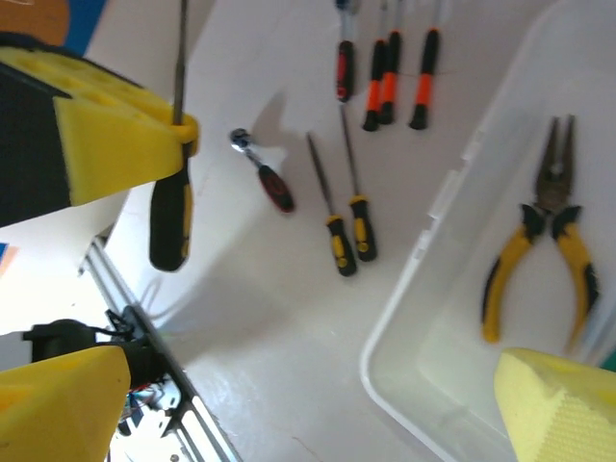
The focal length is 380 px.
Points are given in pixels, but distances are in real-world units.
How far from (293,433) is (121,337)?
0.327 m

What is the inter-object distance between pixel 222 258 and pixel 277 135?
0.164 m

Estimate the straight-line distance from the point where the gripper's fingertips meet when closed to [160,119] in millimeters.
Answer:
108

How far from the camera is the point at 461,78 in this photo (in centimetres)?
31.9

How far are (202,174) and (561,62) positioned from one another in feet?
1.397

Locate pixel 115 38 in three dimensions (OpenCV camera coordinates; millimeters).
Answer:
(-305, -306, 597)

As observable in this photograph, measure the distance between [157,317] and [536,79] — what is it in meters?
0.510

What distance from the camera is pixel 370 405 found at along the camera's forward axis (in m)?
0.309

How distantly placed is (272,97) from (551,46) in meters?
0.312

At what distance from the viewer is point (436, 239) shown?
236 millimetres

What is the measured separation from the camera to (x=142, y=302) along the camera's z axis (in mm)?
563

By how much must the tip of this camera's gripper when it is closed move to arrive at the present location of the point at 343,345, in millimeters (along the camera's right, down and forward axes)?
(32, 68, 242)

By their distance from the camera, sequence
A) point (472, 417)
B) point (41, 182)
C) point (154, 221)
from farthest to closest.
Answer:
point (472, 417), point (154, 221), point (41, 182)

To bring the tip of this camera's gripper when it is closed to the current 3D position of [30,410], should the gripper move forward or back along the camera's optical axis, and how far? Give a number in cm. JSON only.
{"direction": "back", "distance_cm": 3.0}

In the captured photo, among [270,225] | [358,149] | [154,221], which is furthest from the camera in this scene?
[270,225]

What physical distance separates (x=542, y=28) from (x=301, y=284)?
0.276 meters

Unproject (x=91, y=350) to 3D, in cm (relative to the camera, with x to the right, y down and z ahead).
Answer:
(-4.9, 2.7, 8.5)

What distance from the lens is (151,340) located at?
513 millimetres

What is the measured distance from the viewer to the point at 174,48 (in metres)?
0.660

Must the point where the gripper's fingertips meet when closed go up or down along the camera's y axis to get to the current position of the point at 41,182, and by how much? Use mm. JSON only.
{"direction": "up", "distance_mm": 50}

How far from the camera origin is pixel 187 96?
0.615 meters

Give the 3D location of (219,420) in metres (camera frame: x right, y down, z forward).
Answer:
(-0.095, 0.208, 0.413)

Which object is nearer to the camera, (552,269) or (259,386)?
(552,269)

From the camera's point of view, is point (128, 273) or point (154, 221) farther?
point (128, 273)

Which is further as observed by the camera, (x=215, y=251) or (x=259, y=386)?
(x=215, y=251)

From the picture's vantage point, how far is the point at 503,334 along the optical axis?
0.842 feet

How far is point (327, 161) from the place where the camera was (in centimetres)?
39.4
